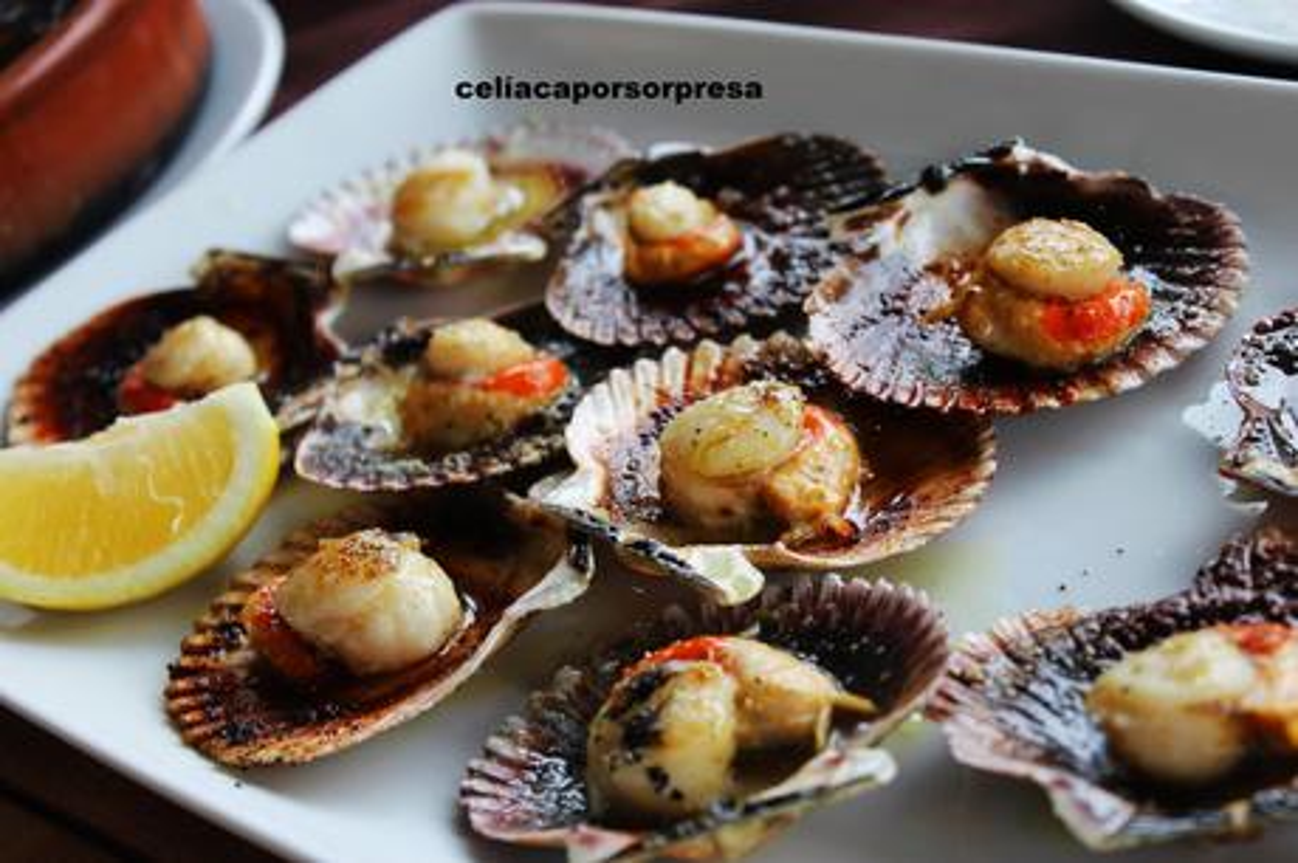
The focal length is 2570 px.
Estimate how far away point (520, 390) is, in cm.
35.4
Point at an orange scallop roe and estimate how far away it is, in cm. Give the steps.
Position in the image: (280, 638)
Edges: (249, 596), (311, 678)
Size in pixels = √((311 − 249)² + (678 − 596)²) = 103 px
Actual size ≈ 1.3 cm
Distance = focal length × actual size ÷ size in pixels = 2570 × 1.3 ÷ 103 = 32.4 cm
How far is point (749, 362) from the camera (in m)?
0.349
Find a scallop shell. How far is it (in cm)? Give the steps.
Position in the image: (884, 509)
Edges: (540, 486), (991, 475)
Size in pixels = √((991 − 540)² + (486 − 475)²) = 451 px
Actual size ≈ 5.8 cm
Distance = focal length × actual size ÷ size in pixels = 2570 × 5.8 ÷ 451 = 33.1 cm
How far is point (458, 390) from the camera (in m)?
0.354
